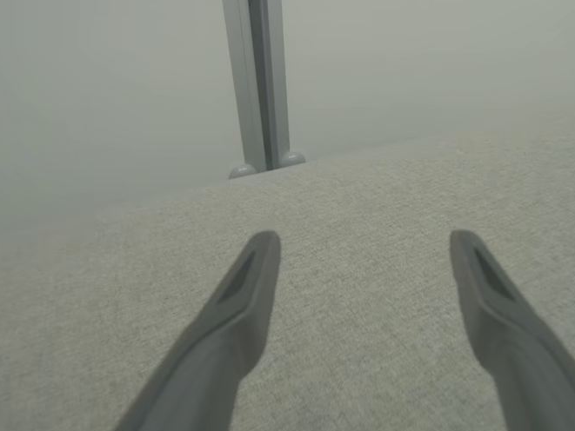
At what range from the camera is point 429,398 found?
13.4 cm

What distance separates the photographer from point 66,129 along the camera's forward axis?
20.07 inches

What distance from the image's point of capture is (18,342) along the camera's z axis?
0.596ft

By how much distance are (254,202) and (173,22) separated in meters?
0.320

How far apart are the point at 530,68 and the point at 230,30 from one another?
0.522 meters

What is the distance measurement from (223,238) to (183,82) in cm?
34.9

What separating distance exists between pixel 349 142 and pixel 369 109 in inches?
2.30

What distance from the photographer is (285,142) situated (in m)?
0.620

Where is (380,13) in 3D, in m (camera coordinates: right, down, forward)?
(0.125, -0.273, 0.561)

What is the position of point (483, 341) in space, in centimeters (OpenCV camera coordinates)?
(3.7, 2.4, 7.5)

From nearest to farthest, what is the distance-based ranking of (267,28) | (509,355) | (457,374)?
(509,355), (457,374), (267,28)

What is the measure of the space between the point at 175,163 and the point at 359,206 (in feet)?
1.229

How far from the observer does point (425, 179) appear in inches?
10.69

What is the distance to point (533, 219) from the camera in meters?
0.214

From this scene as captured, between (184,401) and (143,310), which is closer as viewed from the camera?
(184,401)

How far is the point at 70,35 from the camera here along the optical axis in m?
0.466

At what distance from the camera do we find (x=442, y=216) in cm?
22.5

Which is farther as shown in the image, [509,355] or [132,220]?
[132,220]

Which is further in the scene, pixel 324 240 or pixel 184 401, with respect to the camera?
pixel 324 240

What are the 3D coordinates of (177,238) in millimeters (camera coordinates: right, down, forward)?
(-55, 12, 237)

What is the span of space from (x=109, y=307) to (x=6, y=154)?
15.37 inches

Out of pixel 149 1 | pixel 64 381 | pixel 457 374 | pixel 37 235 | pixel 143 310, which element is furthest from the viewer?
pixel 149 1

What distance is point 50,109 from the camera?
494 mm
